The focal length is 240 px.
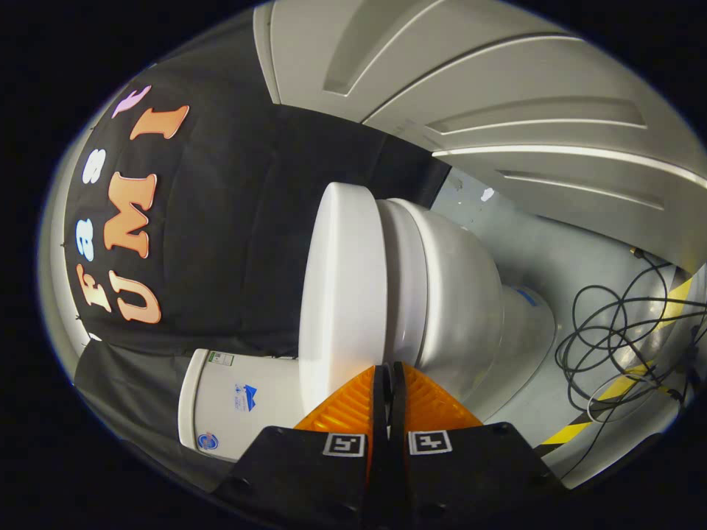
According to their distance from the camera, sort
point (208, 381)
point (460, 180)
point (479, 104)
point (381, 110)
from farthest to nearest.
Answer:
point (460, 180) → point (208, 381) → point (381, 110) → point (479, 104)

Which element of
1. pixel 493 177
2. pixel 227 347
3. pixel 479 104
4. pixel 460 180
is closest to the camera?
pixel 479 104

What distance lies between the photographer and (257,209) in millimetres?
942

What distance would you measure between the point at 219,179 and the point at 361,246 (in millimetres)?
969

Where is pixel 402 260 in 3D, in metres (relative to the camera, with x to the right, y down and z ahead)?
(0.034, -0.004, 0.162)

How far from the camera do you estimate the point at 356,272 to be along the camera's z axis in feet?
0.490

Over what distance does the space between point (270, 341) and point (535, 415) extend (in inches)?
56.42

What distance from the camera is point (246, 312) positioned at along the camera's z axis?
3.978 ft

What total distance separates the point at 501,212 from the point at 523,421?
0.577 meters

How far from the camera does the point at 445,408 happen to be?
8.6cm

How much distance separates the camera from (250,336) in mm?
1309

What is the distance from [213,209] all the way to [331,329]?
1.011m

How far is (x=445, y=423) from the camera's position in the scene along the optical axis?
0.244ft

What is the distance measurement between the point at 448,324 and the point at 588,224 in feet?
1.029

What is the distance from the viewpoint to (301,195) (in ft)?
3.151

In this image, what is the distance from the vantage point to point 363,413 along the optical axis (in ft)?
0.297

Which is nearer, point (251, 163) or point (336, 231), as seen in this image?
point (336, 231)

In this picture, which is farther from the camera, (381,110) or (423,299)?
(381,110)

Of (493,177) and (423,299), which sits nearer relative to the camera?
(423,299)

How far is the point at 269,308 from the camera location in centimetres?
124.4

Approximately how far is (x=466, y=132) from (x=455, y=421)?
283 mm

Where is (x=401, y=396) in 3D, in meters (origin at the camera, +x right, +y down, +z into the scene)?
(0.021, 0.075, 0.099)

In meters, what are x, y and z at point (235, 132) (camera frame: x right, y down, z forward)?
(-0.515, -0.618, 0.729)
